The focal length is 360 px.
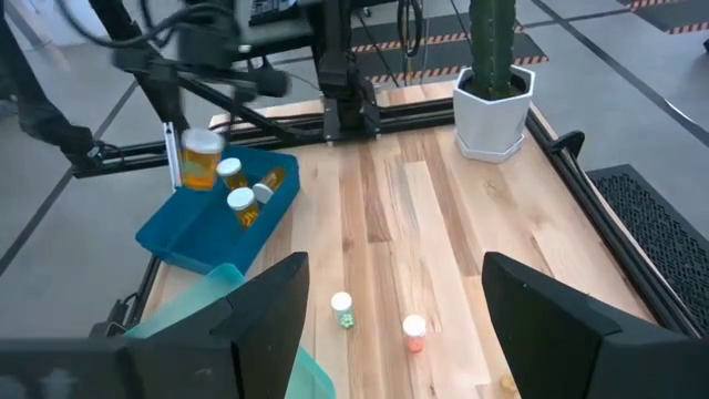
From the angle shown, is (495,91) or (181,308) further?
(495,91)

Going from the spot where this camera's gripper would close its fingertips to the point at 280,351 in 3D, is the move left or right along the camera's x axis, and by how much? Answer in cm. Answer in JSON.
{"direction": "left", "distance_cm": 2.9}

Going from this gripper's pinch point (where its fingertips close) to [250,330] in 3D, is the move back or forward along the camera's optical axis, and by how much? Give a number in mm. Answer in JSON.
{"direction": "back", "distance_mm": 41}

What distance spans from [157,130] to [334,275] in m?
2.40

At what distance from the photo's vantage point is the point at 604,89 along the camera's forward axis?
2.38m

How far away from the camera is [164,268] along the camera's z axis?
0.62 m

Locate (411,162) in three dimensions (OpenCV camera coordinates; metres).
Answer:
(0.110, -0.077, 0.737)

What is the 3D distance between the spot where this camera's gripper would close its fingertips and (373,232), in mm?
515

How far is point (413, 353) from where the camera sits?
474 millimetres

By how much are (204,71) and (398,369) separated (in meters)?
0.43

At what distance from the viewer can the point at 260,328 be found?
0.07 metres

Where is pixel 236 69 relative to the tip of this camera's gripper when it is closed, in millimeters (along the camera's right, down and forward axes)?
(-153, -172, 310)

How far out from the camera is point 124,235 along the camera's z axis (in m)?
1.88

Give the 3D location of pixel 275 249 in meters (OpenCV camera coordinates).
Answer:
(-0.144, 0.087, 0.622)

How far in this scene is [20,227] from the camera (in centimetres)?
201.1

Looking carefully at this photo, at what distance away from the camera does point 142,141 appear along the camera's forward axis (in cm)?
238.7

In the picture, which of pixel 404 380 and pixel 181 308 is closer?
pixel 404 380

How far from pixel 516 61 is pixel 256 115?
103.82 inches

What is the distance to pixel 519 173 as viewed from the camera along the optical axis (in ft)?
2.22

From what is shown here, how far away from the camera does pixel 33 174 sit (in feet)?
7.77

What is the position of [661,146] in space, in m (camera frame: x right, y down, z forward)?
(1.676, -0.293, 1.953)

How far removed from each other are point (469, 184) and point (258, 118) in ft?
1.50

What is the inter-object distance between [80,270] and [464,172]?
1936mm

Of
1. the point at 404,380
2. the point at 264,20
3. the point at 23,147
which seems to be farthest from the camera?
the point at 23,147

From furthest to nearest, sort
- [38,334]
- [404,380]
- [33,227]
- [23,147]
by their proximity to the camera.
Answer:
[23,147], [33,227], [38,334], [404,380]

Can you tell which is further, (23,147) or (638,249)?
(23,147)

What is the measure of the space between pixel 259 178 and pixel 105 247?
1.58 metres
